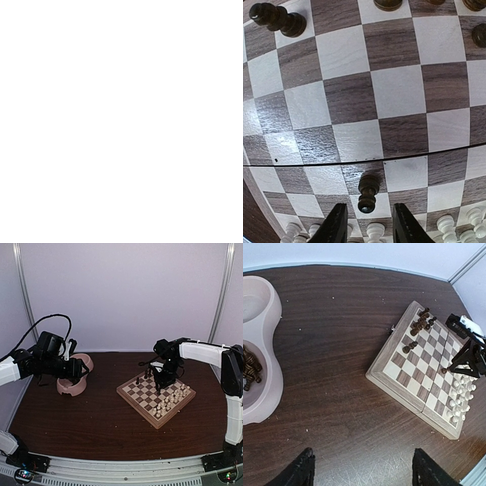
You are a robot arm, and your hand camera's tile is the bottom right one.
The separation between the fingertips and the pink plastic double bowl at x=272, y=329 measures 30.1 centimeters.
